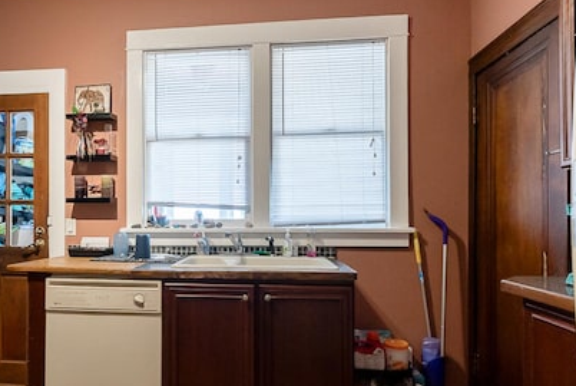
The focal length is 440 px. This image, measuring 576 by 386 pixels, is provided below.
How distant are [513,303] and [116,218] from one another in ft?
7.65

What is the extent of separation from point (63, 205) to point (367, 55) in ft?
7.20

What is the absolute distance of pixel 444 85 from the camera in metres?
2.92

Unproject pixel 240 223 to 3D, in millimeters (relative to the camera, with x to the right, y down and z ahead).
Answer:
(-319, 195, 2803)

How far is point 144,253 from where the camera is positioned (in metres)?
2.50

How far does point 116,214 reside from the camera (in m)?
2.82

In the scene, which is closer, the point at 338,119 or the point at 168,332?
the point at 168,332

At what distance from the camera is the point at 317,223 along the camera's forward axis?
2832 millimetres

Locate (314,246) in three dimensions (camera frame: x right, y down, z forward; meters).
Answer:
(0.15, 0.33, 2.76)

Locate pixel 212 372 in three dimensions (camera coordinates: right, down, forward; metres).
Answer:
(-0.36, 0.85, 2.03)

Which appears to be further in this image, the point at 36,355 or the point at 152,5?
the point at 152,5

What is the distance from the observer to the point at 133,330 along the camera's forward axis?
2.03 m

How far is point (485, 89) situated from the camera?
8.96 feet

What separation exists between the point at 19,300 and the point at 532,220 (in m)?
3.05

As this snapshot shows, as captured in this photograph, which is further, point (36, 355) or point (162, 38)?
point (162, 38)

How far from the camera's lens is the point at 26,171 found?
2811mm

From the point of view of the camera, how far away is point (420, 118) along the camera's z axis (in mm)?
2897

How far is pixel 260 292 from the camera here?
2.07 metres

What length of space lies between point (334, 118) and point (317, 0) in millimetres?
753

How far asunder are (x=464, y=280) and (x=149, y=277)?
1905 mm

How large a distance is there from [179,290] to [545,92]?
6.16 feet
